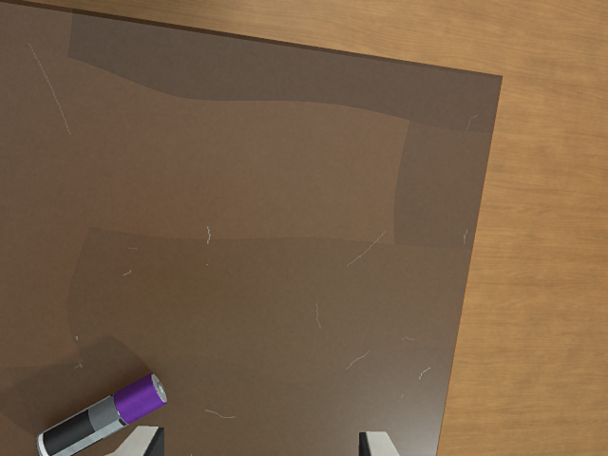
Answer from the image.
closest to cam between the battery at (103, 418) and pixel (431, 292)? The battery at (103, 418).
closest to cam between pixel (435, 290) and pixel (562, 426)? Pixel (435, 290).
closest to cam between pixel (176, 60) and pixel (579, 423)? Pixel (176, 60).
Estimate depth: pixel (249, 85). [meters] About 0.211 m.
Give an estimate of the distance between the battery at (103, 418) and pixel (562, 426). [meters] About 1.531 m.
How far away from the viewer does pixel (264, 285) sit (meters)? About 0.231 m.
